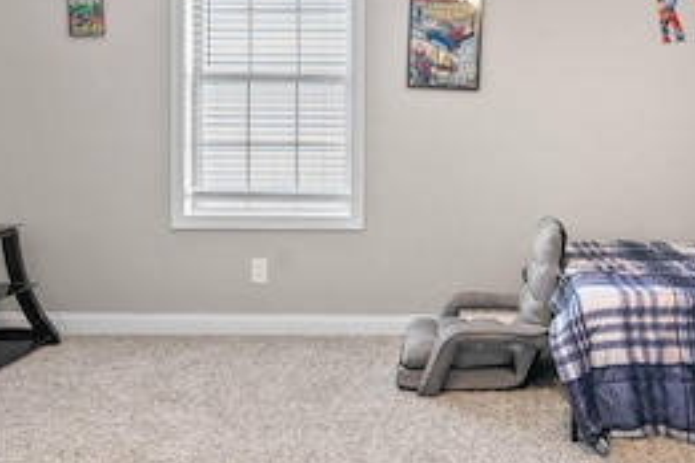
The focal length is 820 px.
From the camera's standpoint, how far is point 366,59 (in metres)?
4.48

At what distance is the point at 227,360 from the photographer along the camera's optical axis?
14.1ft

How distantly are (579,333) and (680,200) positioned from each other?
1.67 meters

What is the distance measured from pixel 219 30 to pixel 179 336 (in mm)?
1701

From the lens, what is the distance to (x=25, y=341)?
15.5 feet

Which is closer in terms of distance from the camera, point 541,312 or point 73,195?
point 541,312

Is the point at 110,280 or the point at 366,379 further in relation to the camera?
the point at 110,280

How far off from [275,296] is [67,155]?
140cm

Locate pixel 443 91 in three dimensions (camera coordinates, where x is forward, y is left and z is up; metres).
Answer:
(4.44, -0.54, 0.78)

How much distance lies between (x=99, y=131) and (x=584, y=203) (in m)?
2.73

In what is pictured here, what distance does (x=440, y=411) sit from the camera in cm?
347

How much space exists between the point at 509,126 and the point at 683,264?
4.14 ft

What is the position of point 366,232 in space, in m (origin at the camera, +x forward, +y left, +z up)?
(4.62, -0.12, 0.01)

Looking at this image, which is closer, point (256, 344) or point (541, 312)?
point (541, 312)

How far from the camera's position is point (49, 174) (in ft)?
16.0

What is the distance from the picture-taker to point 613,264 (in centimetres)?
365

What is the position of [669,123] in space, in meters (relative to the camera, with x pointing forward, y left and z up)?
(4.25, -1.77, 0.59)

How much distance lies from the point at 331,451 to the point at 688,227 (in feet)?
7.83

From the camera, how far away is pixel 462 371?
3.68 metres

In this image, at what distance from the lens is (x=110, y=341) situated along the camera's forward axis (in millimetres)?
4755

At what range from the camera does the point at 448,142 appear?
14.7 ft
